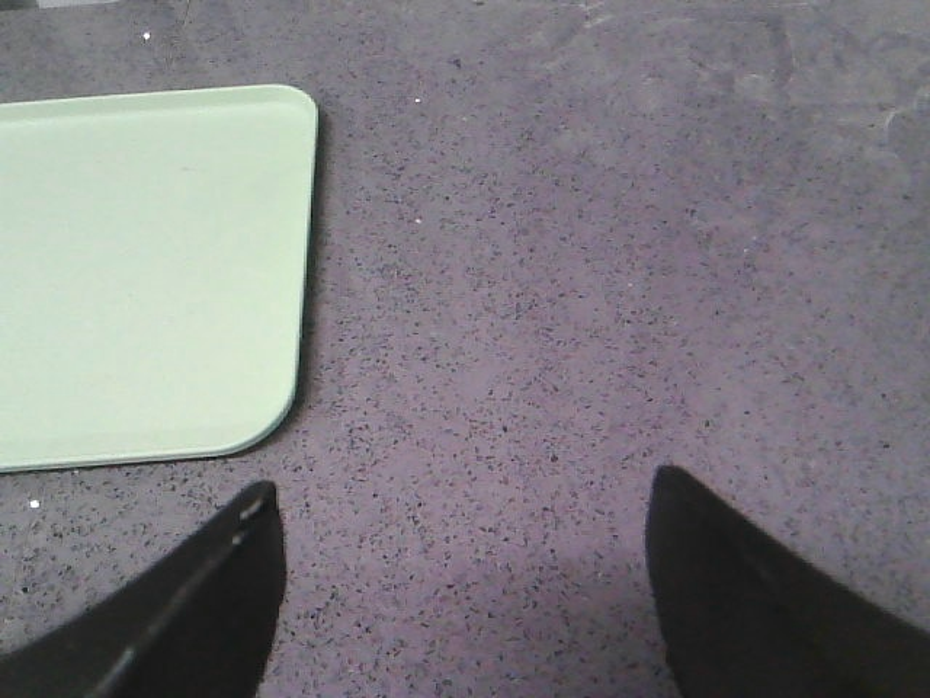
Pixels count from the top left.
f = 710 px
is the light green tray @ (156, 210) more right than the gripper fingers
No.
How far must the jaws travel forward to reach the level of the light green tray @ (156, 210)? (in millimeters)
Still 330 millimeters.
